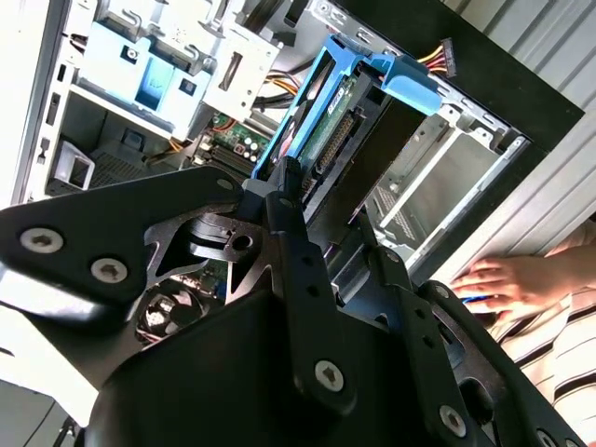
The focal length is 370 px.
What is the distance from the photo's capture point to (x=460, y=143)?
0.384 meters

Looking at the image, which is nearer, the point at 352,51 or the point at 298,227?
the point at 298,227

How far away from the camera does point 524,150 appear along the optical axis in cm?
28.4

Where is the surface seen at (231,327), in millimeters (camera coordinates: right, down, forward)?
(-13, 21, 74)

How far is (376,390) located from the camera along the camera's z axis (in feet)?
0.245

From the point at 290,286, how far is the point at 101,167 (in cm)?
37.5

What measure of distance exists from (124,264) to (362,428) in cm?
5.4

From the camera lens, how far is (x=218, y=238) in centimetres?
11.1

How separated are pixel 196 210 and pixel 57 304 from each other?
0.132 feet

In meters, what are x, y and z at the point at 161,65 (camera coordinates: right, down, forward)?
(-0.095, -0.109, 0.256)

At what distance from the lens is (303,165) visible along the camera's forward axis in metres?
0.154

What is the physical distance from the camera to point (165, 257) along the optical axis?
10.1 centimetres

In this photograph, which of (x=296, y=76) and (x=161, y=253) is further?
(x=296, y=76)

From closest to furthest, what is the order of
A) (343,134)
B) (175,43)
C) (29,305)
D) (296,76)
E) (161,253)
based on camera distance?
1. (29,305)
2. (161,253)
3. (343,134)
4. (175,43)
5. (296,76)

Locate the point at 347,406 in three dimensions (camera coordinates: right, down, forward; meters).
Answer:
(0.009, 0.031, 0.062)

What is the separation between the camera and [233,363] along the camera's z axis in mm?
67

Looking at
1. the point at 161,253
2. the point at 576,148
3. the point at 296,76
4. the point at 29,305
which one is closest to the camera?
the point at 29,305

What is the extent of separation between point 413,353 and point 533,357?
2.596ft

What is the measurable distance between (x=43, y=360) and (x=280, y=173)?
0.322ft

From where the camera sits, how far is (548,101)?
26.4 centimetres

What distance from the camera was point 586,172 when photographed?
47.9cm

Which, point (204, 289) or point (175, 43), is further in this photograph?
point (204, 289)

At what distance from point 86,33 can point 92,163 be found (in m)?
0.103
